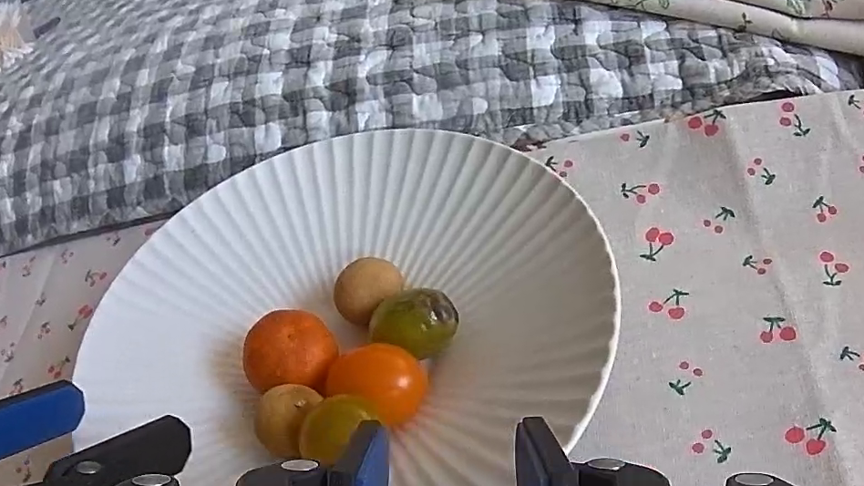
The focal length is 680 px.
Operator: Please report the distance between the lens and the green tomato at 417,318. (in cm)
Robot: 24.8 centimeters
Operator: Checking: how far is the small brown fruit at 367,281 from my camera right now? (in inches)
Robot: 10.6 inches
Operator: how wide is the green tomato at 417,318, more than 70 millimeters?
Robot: no
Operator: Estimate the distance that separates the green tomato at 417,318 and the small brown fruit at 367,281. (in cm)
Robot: 3.3 centimeters
